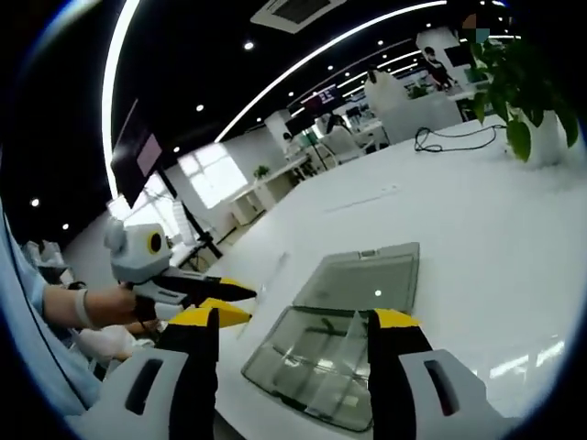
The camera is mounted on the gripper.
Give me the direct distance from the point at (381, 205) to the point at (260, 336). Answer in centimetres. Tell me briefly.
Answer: Around 38 centimetres.
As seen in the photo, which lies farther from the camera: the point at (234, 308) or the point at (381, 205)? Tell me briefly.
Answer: The point at (381, 205).
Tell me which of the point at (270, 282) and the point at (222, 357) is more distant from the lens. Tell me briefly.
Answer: Probably the point at (270, 282).
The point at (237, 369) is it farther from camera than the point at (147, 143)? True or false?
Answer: False
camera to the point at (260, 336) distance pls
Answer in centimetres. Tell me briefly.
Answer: It's 28 centimetres away.
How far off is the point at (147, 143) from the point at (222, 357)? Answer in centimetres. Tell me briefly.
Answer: Roughly 86 centimetres in a straight line.
